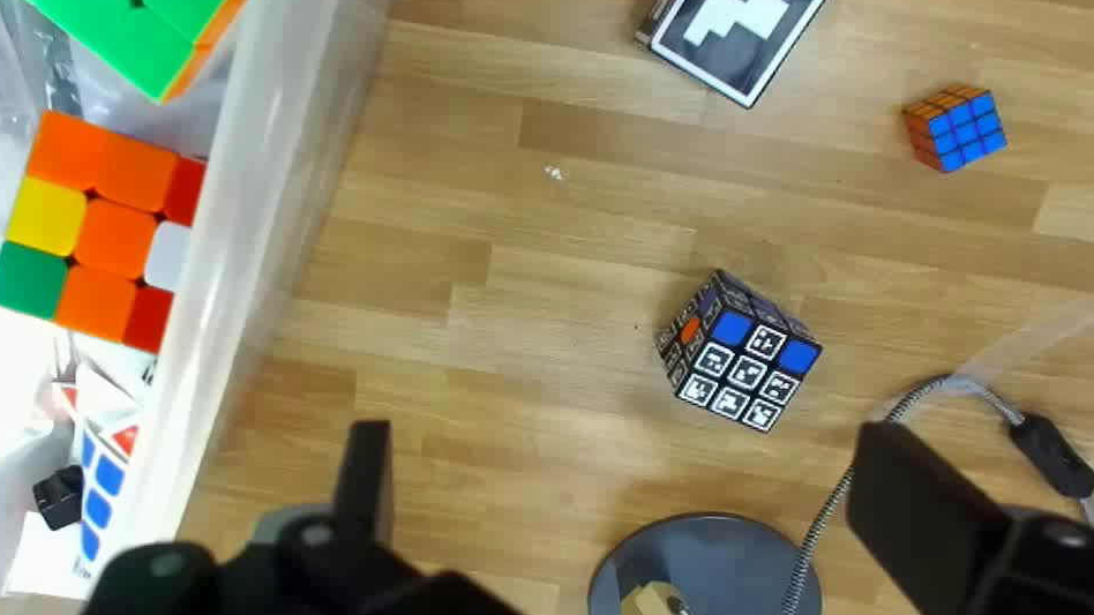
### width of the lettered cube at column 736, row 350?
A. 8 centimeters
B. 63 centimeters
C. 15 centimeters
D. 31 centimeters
A

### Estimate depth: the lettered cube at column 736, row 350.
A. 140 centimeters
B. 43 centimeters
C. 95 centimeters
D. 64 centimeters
B

